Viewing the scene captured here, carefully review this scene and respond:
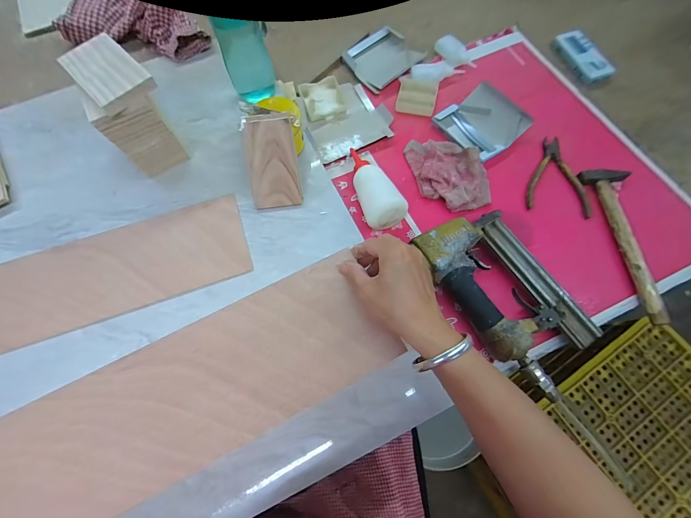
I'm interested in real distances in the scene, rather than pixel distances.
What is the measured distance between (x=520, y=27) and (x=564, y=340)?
2.180 feet

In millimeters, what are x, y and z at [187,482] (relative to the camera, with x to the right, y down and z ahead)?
(-187, 264, 361)

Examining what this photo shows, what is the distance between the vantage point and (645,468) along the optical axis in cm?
68.0

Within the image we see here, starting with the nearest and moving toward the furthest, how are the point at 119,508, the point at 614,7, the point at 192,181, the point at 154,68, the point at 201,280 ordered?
the point at 119,508 → the point at 201,280 → the point at 192,181 → the point at 154,68 → the point at 614,7

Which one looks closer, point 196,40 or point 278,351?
point 278,351

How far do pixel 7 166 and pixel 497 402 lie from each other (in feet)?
2.647

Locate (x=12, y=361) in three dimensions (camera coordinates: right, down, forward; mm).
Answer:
(-451, 138, 414)

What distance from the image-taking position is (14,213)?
1.624 feet

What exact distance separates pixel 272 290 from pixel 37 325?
0.358m

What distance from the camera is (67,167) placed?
20.69 inches

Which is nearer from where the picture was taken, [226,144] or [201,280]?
[201,280]

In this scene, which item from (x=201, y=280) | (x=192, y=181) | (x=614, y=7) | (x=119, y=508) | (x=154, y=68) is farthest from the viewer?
(x=614, y=7)

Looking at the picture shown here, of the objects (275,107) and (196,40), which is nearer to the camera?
(275,107)

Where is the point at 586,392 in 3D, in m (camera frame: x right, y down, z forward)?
(0.576, 0.319, 0.728)

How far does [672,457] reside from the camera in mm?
689

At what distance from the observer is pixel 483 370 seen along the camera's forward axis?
27.5 centimetres

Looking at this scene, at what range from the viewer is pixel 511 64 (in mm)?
609

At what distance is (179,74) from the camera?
0.598 metres

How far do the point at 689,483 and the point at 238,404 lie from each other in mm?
993

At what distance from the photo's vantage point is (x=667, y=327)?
2.496 feet

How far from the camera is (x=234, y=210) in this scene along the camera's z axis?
1.604 ft

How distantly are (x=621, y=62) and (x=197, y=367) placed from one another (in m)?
0.950

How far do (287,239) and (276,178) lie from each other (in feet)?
0.313
